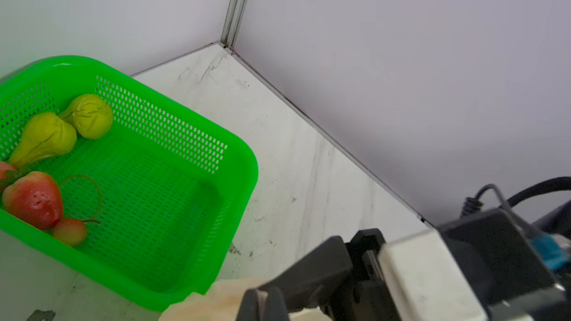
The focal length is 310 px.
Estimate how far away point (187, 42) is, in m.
0.762
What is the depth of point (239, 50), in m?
0.872
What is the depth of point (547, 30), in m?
0.482
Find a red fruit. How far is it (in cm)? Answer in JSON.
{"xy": [31, 197], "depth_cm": 40.1}
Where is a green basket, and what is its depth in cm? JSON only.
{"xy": [172, 171], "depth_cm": 54.7}
